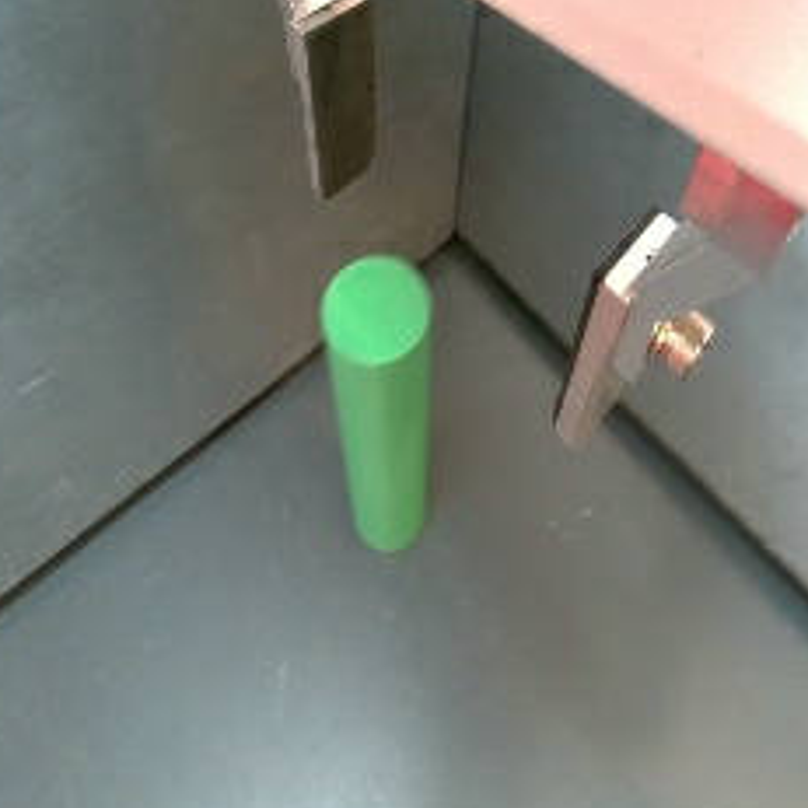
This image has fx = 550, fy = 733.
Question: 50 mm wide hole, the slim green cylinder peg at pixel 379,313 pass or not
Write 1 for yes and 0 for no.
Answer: 1

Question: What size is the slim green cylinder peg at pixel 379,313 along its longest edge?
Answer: 100 mm

